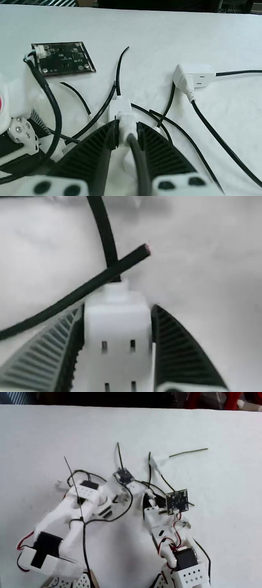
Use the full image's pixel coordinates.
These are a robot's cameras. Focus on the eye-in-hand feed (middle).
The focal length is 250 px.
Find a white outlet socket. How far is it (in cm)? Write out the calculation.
Pixel: (118, 354)
Endpoints: (84, 340), (152, 340)
Size in pixels = 152 − 84 = 68 px
Actual size ≈ 3.1 cm
Depth = focal length × actual size / size in pixels = 250 × 3.1 / 68 = 11.4 cm
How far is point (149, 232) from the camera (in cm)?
11.6
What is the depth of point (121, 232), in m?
0.117
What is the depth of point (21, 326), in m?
0.131
